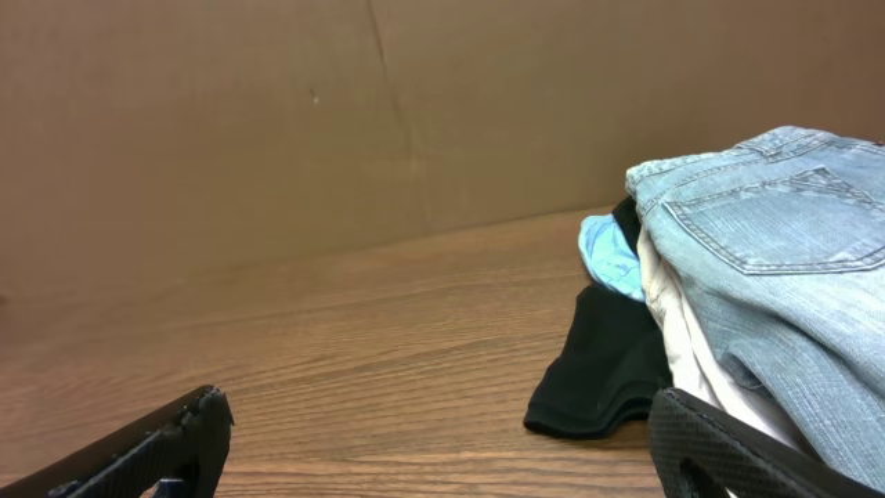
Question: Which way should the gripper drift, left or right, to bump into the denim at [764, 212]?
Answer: right

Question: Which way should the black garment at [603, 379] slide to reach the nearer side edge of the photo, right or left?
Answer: right

